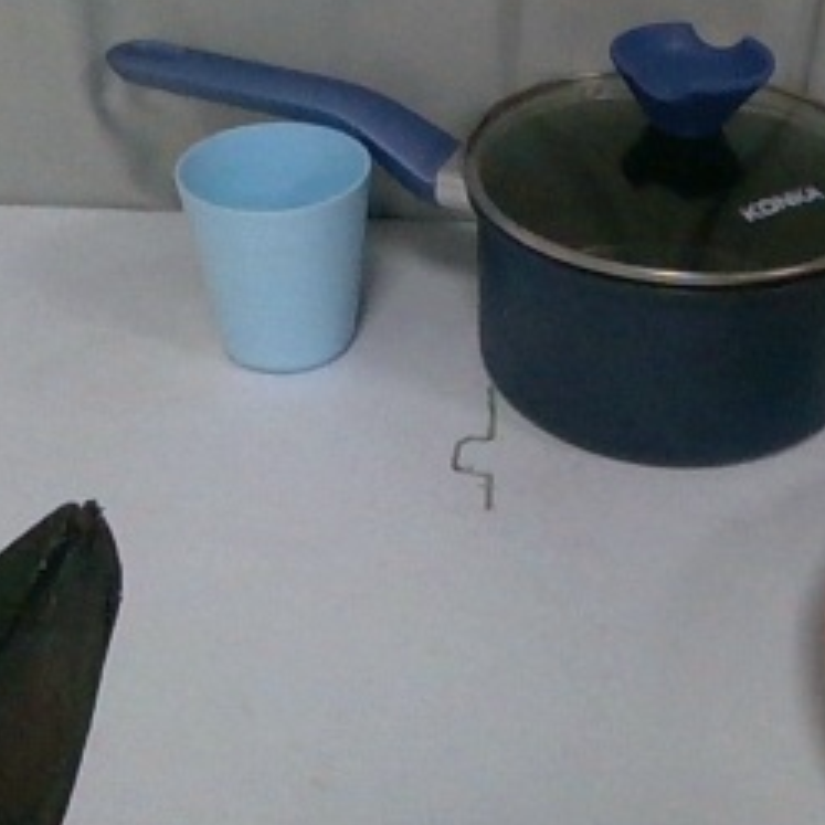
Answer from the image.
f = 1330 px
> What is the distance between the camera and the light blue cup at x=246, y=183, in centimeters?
About 55.5 centimeters.
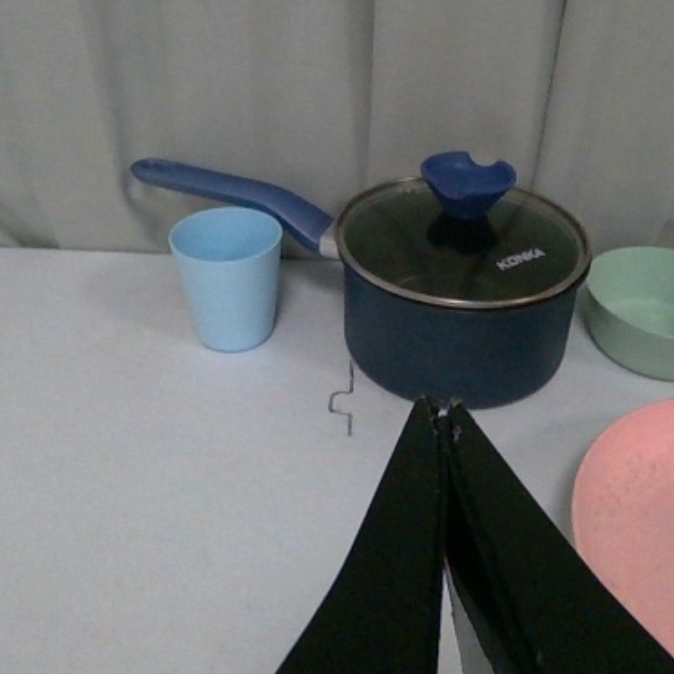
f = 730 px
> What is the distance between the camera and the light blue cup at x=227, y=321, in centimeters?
About 50.1 centimeters.
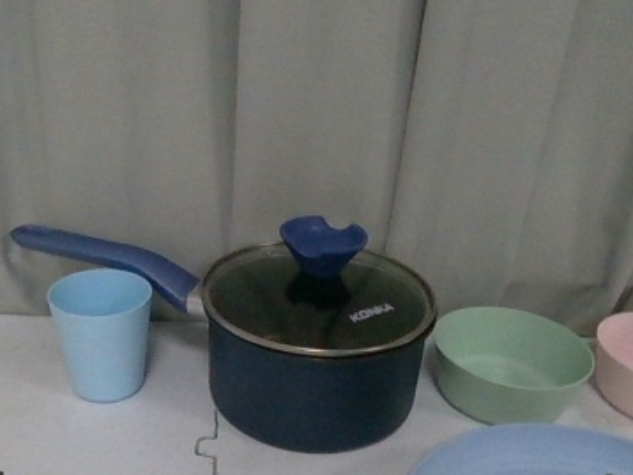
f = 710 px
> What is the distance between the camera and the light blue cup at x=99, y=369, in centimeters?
About 52.6 centimeters.
